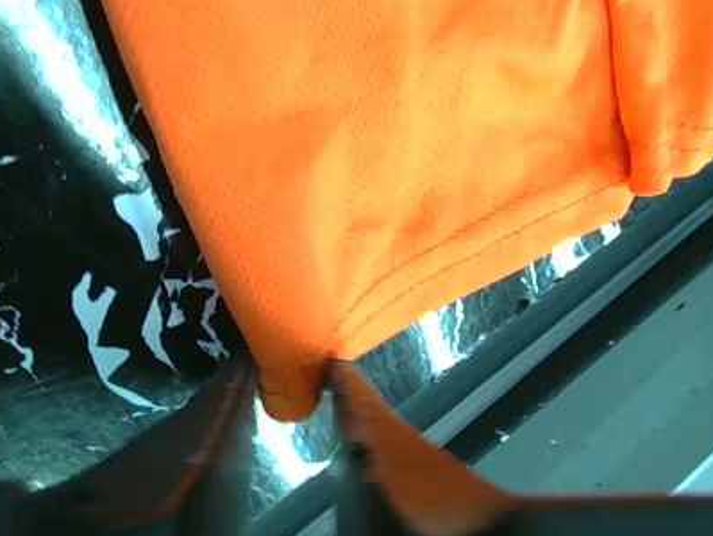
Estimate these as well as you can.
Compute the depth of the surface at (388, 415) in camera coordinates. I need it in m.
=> 0.110 meters.
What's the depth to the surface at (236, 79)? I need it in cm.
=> 11.7 centimeters.
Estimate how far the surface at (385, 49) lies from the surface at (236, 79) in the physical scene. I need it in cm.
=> 3.2 centimeters.
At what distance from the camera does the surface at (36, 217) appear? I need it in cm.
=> 11.2 centimeters.
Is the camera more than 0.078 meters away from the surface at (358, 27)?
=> Yes.
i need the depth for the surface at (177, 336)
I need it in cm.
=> 13.7 centimeters.
